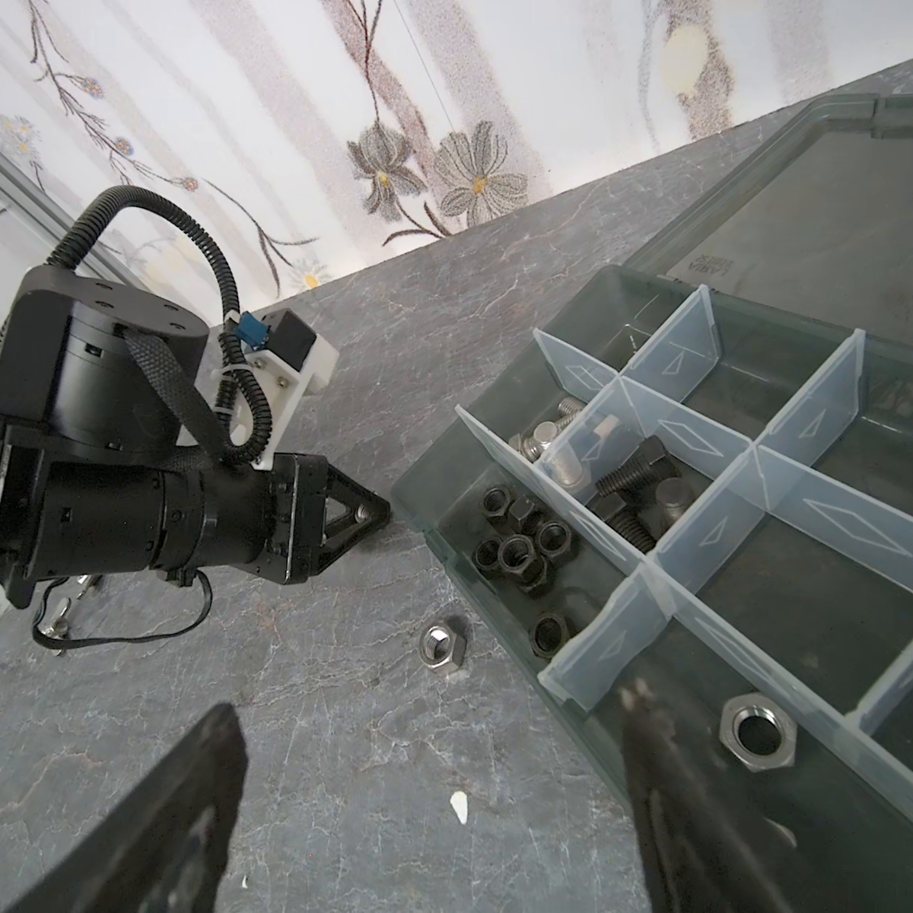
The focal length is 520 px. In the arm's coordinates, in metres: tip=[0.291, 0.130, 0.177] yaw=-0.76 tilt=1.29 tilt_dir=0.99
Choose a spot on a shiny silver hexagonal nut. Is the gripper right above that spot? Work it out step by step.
Shiny silver hexagonal nut: at (758, 727)
Going straight down, the gripper lands at: (654, 854)
Gap right in the image ~ 0.050 m
Gap up in the image ~ 0.033 m
Image right, in the arm's axes = (cos(yaw), sin(yaw)) = (cos(-0.76), sin(-0.76)) = (0.725, -0.689)
Image up, in the arm's axes = (-sin(yaw), cos(yaw)) = (0.689, 0.725)
Move = gap right * image right + gap up * image up = 0.050 * (0.725, -0.689) + 0.033 * (0.689, 0.725) = (0.059, -0.011) m
Target = tip + move = (0.291, 0.130) + (0.059, -0.011) = (0.350, 0.119) m
Length of the move = sqrt(0.059**2 + (-0.011)**2) = 0.060 m
Lined up (within 0.02 m)? 0.060 >= 0.02, so no
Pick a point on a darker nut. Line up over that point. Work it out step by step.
Darker nut: at (499, 496)
Going straight down, the gripper lands at: (654, 854)
Gap right in the image ~ -0.038 m
Gap up in the image ~ 0.169 m
Image right, in the arm's axes = (cos(yaw), sin(yaw)) = (cos(-0.76), sin(-0.76)) = (0.725, -0.689)
Image up, in the arm's axes = (-sin(yaw), cos(yaw)) = (0.689, 0.725)
Move = gap right * image right + gap up * image up = -0.038 * (0.725, -0.689) + 0.169 * (0.689, 0.725) = (0.089, 0.149) m
Target = tip + move = (0.291, 0.130) + (0.089, 0.149) = (0.380, 0.279) m
Length of the move = sqrt(0.089**2 + 0.149**2) = 0.174 m
Lined up before moving (within 0.02 m)? 0.174 >= 0.02, so no
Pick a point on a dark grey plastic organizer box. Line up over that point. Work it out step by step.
Dark grey plastic organizer box: at (895, 572)
Going straight down, the gripper lands at: (654, 854)
Gap right in the image ~ 0.116 m
Gap up in the image ~ 0.071 m
Image right, in the arm's axes = (cos(yaw), sin(yaw)) = (cos(-0.76), sin(-0.76)) = (0.725, -0.689)
Image up, in the arm's axes = (-sin(yaw), cos(yaw)) = (0.689, 0.725)
Move = gap right * image right + gap up * image up = 0.116 * (0.725, -0.689) + 0.071 * (0.689, 0.725) = (0.133, -0.028) m
Target = tip + move = (0.291, 0.130) + (0.133, -0.028) = (0.424, 0.102) m
Length of the move = sqrt(0.133**2 + (-0.028)**2) = 0.136 m
Lined up before moving (within 0.02 m)? 0.136 >= 0.02, so no
